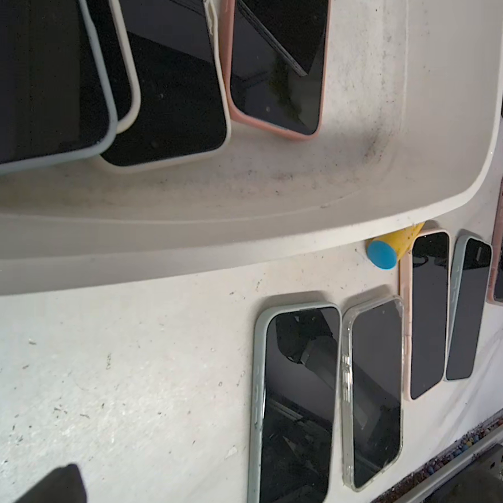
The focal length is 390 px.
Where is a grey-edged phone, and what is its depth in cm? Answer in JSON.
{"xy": [471, 249], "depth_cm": 42.7}
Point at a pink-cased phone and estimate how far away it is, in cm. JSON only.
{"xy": [238, 115], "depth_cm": 21.6}
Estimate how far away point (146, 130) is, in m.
0.182
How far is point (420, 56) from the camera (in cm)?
29.8
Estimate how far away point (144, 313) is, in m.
0.204
